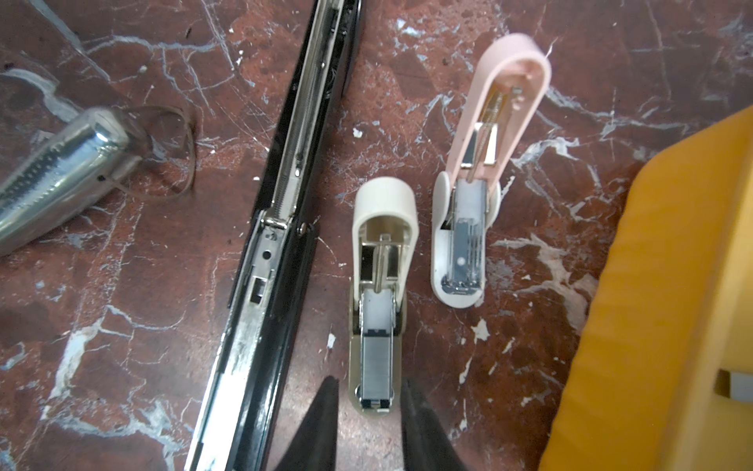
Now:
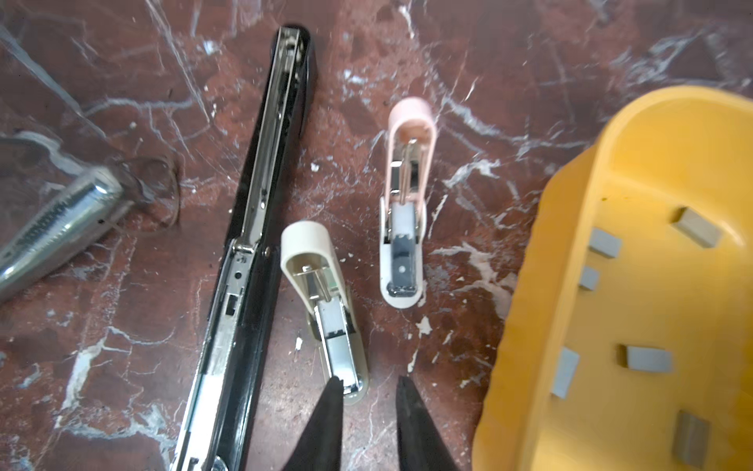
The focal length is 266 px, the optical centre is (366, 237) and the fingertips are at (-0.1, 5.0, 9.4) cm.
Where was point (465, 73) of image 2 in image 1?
[542, 31]
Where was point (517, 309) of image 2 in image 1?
[599, 318]
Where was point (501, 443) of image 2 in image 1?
out of view
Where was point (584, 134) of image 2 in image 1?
[683, 115]
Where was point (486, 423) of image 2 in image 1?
[555, 450]
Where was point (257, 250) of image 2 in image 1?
[292, 226]
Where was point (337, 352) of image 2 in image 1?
[371, 355]
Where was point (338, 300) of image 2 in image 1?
[389, 292]
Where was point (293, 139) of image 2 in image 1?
[336, 95]
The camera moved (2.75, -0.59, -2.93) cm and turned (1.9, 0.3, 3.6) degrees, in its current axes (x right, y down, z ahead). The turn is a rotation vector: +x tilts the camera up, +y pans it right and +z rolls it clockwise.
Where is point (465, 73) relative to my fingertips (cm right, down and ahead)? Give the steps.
Same point in image 1: (542, 31)
Lens distortion: small
Corrected for the turn = (542, 31) rotated by (-1.9, -0.3, -3.6) degrees = (523, 35)
Shift in x = 523 - 465 = 58 px
Pixels from centre = 523 - 366 = 157 px
Depth = (focal length × move right - pixels from centre × move ahead) / shift = (266 × 2.75 - 157 × (-2.93)) / 58 = (731.5 - (-460.01)) / 58 = 1191.51 / 58 = 20.5 cm
Right of the camera ≈ 7.7 cm
Down from the camera ≈ -11.9 cm
Offset = (right, down, depth) - fingertips = (7.7, -11.9, 20.5) - (-0.1, 5.0, 9.4) = (7.8, -16.9, 11.1) cm
Would closing now pinch that exact spot? no
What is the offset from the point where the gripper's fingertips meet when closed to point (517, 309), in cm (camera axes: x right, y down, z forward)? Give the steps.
Same point in image 1: (599, 318)
Lens distortion: small
Corrected for the turn = (599, 318) rotated by (-1.9, -0.3, -3.6) degrees = (604, 312)
Shift in x = 604 - 517 = 87 px
Pixels from centre = 604 - 366 = 238 px
Depth = (focal length × move right - pixels from centre × move ahead) / shift = (266 × 2.75 - 238 × (-2.93)) / 87 = (731.5 - (-697.34)) / 87 = 1428.84 / 87 = 16.4 cm
Right of the camera ≈ 9.4 cm
Down from the camera ≈ 4.2 cm
Offset = (right, down, depth) - fingertips = (9.4, 4.2, 16.4) - (-0.1, 5.0, 9.4) = (9.5, -0.8, 7.0) cm
Would closing now pinch that exact spot? no
